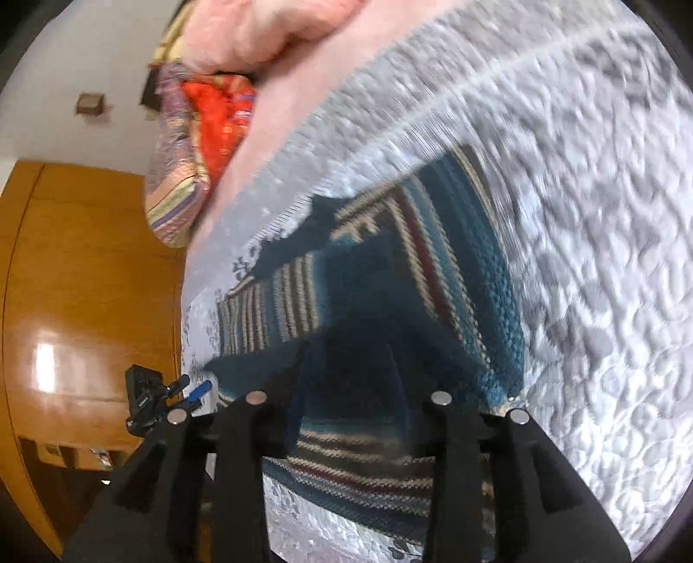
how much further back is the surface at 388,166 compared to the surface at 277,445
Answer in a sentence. The extra depth of the surface at 388,166 over the surface at 277,445 is 15 cm.
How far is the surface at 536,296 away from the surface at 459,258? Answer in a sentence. From the surface at 536,296 to the surface at 459,258 it is 5 cm.
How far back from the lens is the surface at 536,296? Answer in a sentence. Along the camera's viewing axis, the surface at 536,296 is 12 cm out.
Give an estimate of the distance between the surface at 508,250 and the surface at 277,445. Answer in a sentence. Taking depth into account, the surface at 508,250 and the surface at 277,445 are 15 cm apart.
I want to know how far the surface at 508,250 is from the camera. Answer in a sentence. Judging by eye, the surface at 508,250 is 14 cm from the camera.
